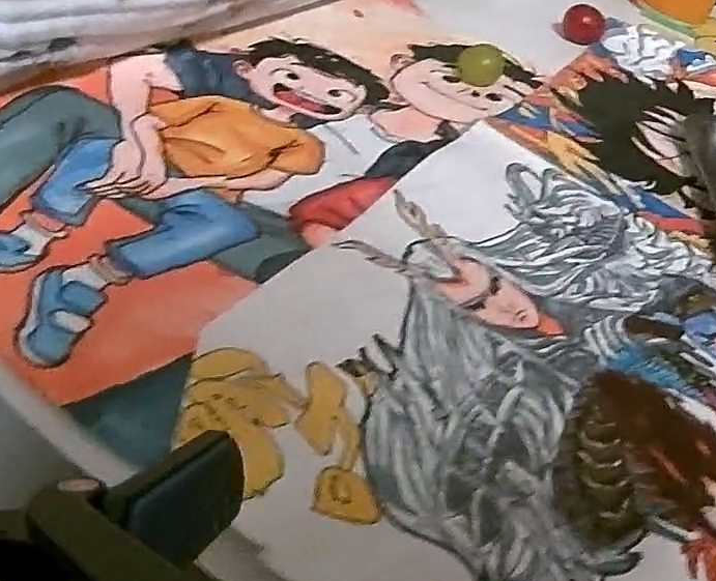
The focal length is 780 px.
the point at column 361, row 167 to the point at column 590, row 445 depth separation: 114 mm
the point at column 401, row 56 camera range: 440 mm
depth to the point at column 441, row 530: 185 mm
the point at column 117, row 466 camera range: 191 mm
